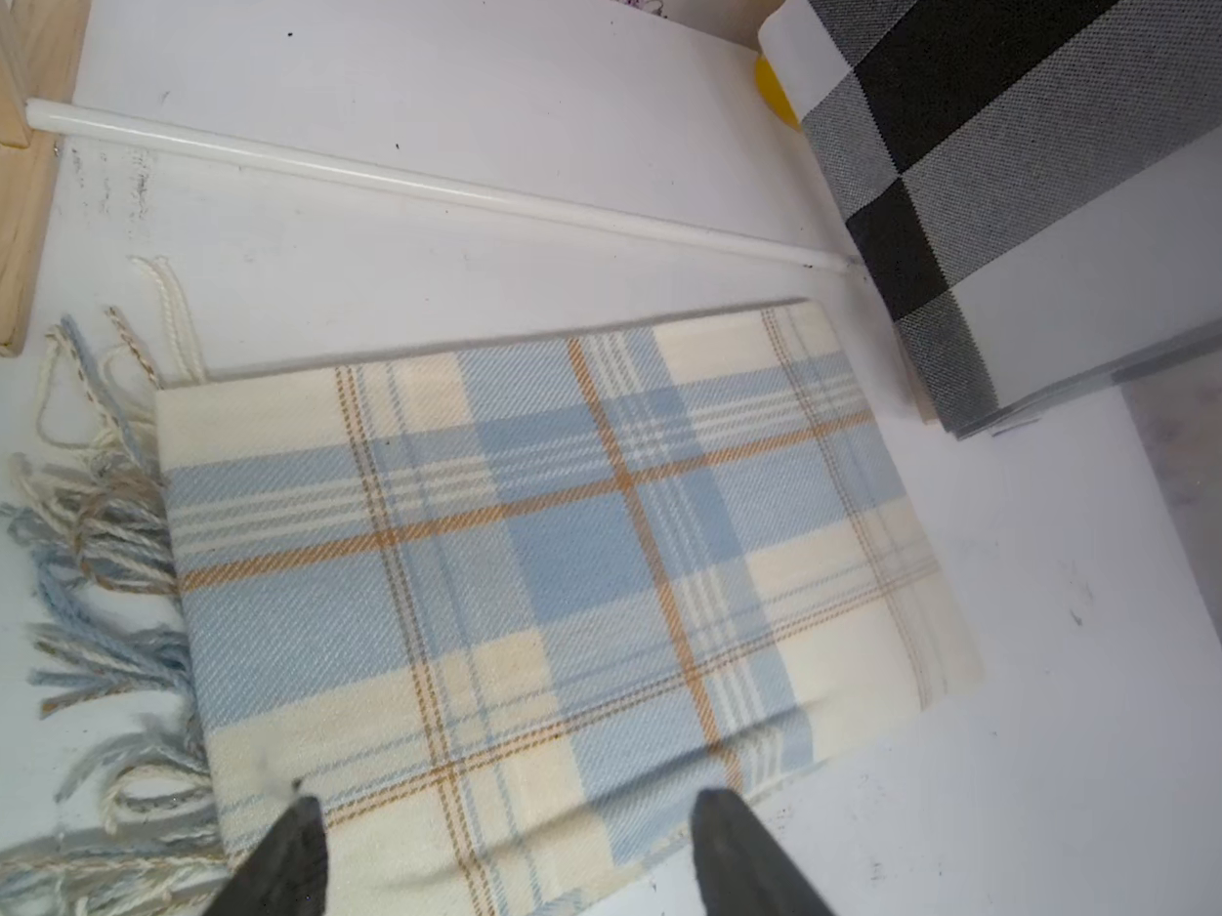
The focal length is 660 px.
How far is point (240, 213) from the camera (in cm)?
34.9
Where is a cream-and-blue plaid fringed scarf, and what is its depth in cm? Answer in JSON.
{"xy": [561, 586], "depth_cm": 33.2}
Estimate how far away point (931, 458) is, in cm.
48.1
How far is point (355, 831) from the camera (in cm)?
27.2
